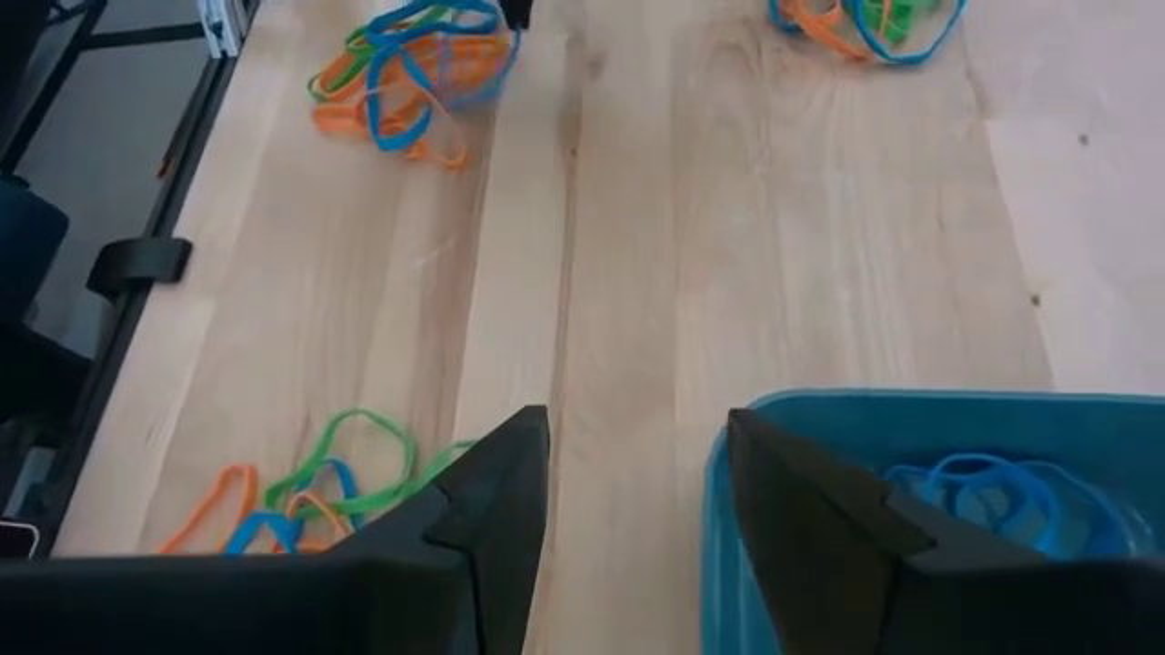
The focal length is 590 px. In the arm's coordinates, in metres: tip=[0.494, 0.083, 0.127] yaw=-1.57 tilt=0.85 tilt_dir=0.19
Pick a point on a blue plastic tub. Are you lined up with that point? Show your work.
Blue plastic tub: at (1094, 433)
Spot straight below the gripper: (683, 529)
Offset right in the image ≈ 0.124 m
Offset up in the image ≈ 0.018 m
Image right, in the arm's axes = (cos(yaw), sin(yaw)) = (cos(-1.57), sin(-1.57)) = (0.001, -1.000)
Image up, in the arm's axes = (-sin(yaw), cos(yaw)) = (1.000, 0.001)
Move = offset right × image right + offset up × image up = 0.124 × (0.001, -1.000) + 0.018 × (1.000, 0.001) = (0.018, -0.124) m
New position = tip + move = (0.494, 0.083) + (0.018, -0.124) = (0.512, -0.041) m
Distance to move = √(0.018² + (-0.124)²) = 0.125 m
Lined up (within 0.02 m)? 0.125 ≥ 0.02, so no
